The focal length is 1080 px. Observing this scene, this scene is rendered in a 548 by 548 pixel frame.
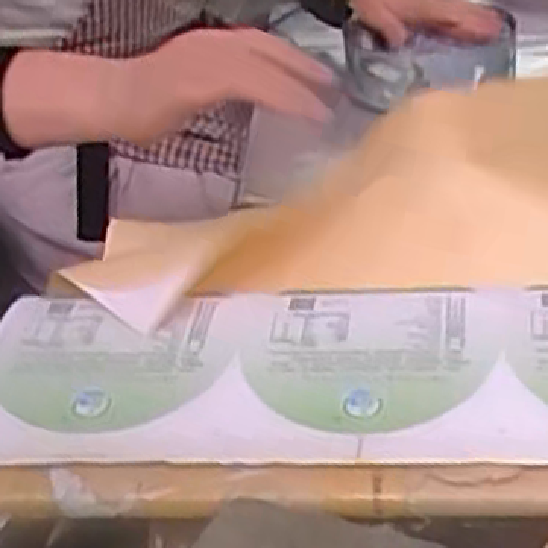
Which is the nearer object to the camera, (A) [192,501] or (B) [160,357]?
(A) [192,501]

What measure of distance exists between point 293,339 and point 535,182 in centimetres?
20.5

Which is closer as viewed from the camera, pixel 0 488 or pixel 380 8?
pixel 0 488

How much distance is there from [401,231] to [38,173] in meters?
0.441

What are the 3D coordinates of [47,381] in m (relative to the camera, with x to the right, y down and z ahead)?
(-0.134, 0.065, 0.657)

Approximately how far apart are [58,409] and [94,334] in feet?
0.202

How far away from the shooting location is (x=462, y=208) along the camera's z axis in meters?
0.768

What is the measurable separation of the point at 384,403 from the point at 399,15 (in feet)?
2.094

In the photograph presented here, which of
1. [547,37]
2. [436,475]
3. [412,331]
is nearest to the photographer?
[436,475]

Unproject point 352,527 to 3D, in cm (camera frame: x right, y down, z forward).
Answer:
(4.1, 13.1, 55.2)

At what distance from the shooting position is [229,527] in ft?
1.870

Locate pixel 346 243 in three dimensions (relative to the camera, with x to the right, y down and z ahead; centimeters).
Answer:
(5.7, -2.3, 84.2)

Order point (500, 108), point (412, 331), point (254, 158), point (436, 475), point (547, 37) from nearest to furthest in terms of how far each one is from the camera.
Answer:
point (436, 475) < point (412, 331) < point (500, 108) < point (254, 158) < point (547, 37)

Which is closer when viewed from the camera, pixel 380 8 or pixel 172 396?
pixel 172 396

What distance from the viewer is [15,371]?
66.9cm

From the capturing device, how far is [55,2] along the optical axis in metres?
1.002

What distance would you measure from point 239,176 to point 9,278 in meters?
0.300

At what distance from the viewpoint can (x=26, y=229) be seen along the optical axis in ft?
3.735

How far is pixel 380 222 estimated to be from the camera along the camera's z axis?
810 mm

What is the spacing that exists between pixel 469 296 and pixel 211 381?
0.558ft

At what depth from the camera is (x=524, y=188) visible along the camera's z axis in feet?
2.398

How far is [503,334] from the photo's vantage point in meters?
0.637

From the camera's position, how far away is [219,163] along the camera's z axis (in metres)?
1.095
